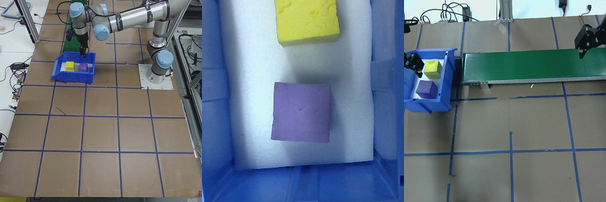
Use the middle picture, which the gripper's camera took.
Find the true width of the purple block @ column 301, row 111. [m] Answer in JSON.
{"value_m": 0.059}
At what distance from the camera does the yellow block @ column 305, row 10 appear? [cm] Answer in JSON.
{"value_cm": 31.1}
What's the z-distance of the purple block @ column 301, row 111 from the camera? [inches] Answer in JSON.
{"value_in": 13.2}
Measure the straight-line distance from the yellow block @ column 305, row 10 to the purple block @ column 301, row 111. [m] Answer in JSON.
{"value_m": 0.098}
